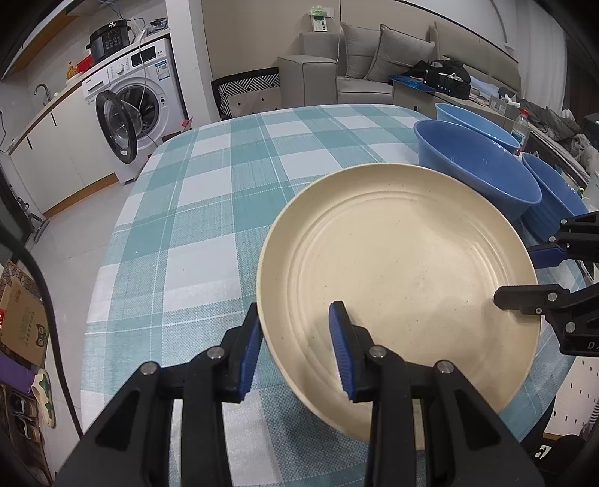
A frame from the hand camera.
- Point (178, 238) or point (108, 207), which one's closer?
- point (178, 238)
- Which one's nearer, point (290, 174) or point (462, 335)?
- point (462, 335)
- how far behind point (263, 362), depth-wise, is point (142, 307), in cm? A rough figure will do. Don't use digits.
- three centimetres
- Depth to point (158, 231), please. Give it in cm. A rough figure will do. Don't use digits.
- twenty-four centimetres
